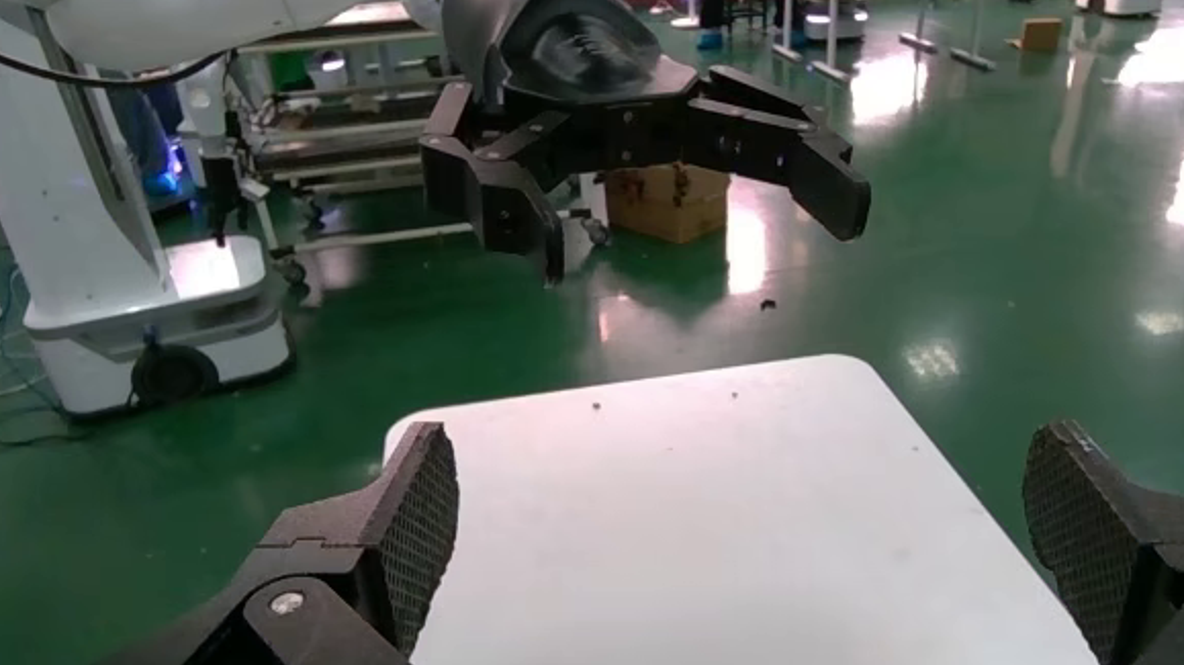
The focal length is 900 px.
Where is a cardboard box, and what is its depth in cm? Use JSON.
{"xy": [663, 197], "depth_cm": 303.2}
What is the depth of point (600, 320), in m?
2.60
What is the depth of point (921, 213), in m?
3.10
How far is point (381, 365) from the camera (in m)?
2.44
